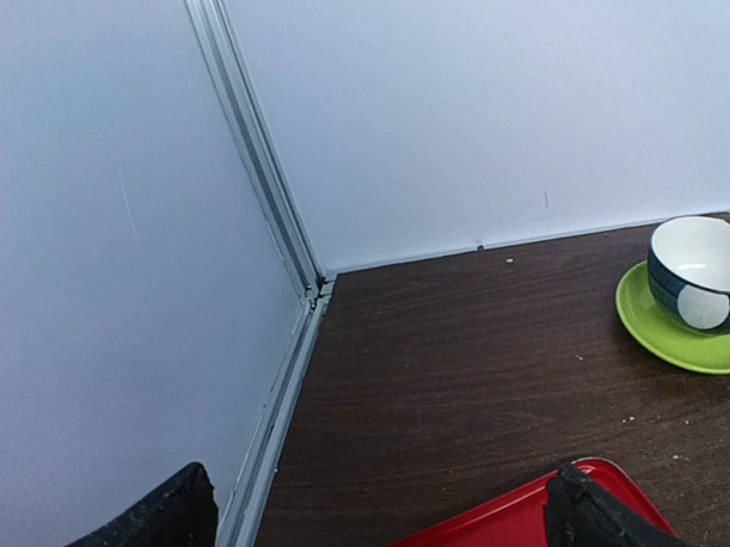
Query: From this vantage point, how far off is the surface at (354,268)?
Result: 52cm
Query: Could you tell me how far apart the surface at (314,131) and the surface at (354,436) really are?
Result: 33cm
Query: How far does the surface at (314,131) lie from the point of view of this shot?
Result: 44cm
